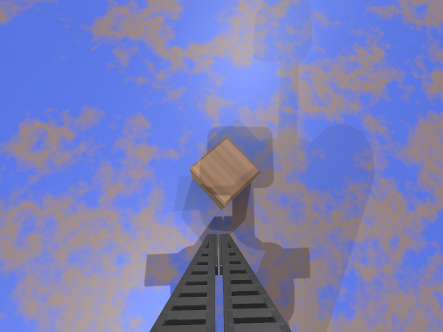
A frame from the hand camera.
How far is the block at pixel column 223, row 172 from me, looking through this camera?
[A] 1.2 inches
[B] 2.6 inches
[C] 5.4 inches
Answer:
C
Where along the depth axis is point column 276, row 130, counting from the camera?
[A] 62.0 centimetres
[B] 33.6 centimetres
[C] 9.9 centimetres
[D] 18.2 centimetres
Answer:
D
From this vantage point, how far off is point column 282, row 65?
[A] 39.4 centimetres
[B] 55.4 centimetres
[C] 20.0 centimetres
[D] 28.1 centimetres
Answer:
C
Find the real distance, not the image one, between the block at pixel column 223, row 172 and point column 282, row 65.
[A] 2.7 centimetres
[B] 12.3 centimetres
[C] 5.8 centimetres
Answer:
B
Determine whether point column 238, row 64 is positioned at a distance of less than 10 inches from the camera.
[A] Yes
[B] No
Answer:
A
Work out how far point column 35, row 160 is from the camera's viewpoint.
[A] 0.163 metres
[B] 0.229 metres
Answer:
A
